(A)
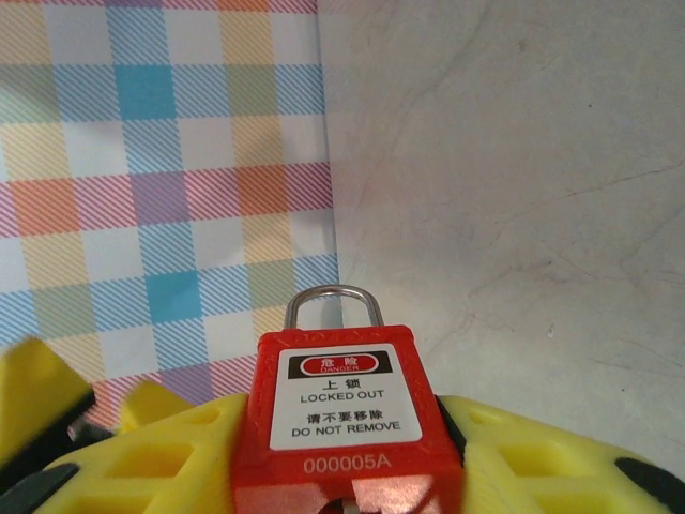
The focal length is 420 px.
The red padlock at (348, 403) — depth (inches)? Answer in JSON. {"value_in": 3.2}
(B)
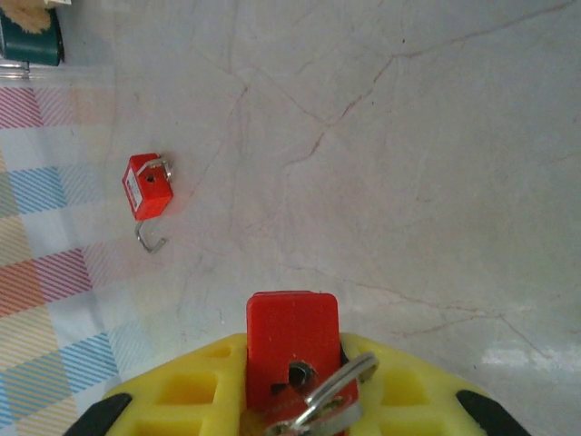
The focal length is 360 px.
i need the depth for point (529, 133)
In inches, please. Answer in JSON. {"value_in": 3.5}
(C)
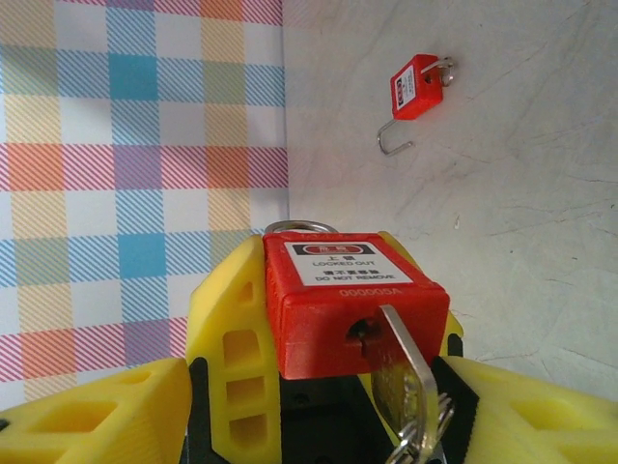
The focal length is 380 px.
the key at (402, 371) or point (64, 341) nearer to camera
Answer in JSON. {"value": "key at (402, 371)"}
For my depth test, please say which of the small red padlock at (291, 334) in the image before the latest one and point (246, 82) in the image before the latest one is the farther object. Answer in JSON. {"value": "point (246, 82) in the image before the latest one"}
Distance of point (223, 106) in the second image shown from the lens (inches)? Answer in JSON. {"value_in": 7.6}
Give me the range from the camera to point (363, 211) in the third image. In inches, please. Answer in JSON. {"value_in": 17.8}
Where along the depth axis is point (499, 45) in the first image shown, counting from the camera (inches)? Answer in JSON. {"value_in": 11.5}
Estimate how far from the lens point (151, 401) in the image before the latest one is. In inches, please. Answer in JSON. {"value_in": 2.4}
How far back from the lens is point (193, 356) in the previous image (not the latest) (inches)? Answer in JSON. {"value_in": 3.0}
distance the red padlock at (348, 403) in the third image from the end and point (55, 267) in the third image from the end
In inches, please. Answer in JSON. {"value_in": 30.1}
